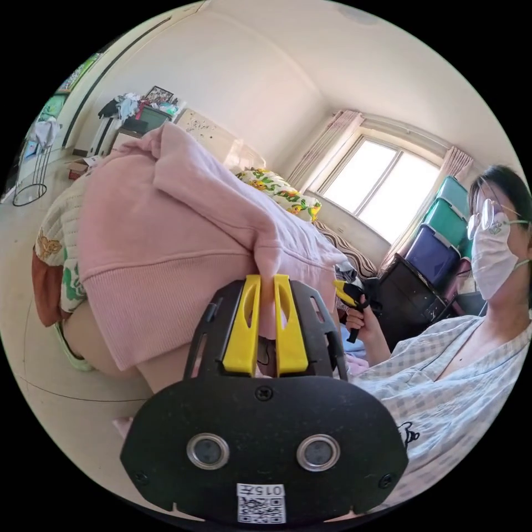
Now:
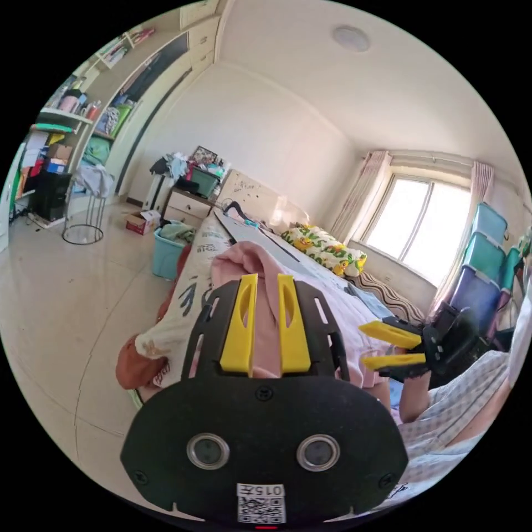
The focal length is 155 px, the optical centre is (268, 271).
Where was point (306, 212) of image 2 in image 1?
[263, 158]
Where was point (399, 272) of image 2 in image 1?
[353, 225]
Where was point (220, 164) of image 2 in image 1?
[174, 102]
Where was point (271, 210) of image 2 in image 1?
[225, 153]
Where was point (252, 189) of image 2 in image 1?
[207, 129]
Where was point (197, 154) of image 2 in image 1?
[151, 94]
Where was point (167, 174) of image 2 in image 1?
[115, 115]
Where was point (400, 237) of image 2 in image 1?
[358, 193]
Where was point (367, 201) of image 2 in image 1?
[329, 154]
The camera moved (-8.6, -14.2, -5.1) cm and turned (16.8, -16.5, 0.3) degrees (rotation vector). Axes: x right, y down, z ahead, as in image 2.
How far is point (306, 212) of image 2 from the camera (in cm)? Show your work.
Match in image 1: (263, 158)
Lens distortion: too large to triangulate
Depth ≈ 308.6 cm
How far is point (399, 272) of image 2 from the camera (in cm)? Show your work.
Match in image 1: (353, 225)
Lens distortion: too large to triangulate
Depth ≈ 173.1 cm
